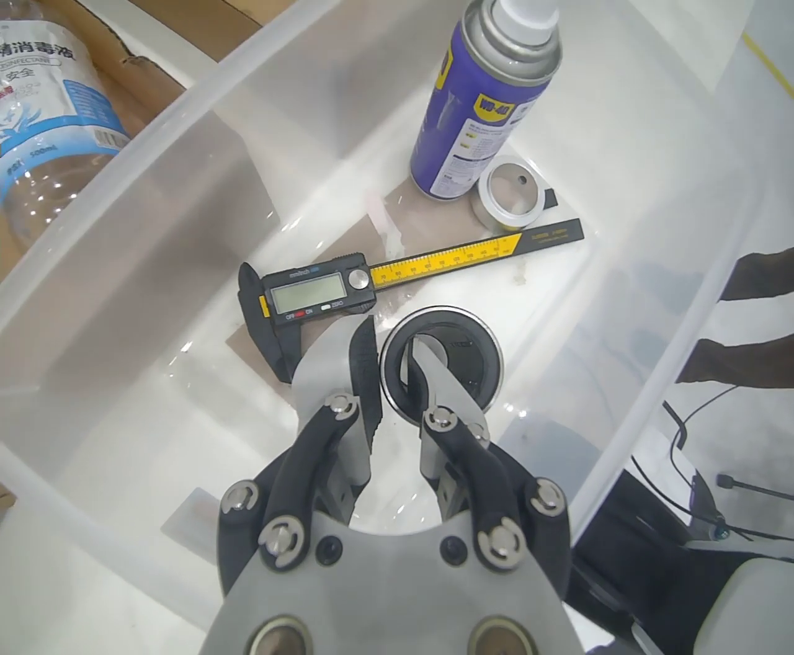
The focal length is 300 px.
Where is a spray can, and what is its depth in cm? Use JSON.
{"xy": [503, 57], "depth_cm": 10.3}
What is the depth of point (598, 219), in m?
0.220
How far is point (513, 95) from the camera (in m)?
0.112
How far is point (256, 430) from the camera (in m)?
0.175
